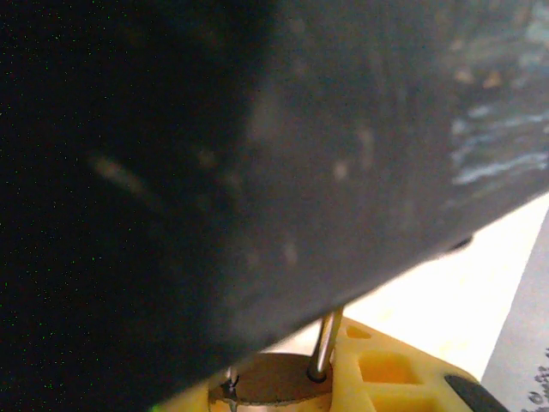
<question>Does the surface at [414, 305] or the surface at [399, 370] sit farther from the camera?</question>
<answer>I'd go with the surface at [414, 305].</answer>
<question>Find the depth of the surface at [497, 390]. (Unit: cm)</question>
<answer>It's 44.8 cm away.</answer>
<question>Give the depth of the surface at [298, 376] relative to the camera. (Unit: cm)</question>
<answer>About 7.5 cm from the camera.</answer>
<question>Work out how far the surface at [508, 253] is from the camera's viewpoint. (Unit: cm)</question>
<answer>Estimated at 33.7 cm.</answer>
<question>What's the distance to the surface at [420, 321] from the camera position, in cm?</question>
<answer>Approximately 24.5 cm.</answer>
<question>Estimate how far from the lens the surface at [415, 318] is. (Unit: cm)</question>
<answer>The surface at [415, 318] sits about 23.8 cm away.</answer>
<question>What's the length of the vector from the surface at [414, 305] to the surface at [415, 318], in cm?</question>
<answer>Close to 1.4 cm.</answer>
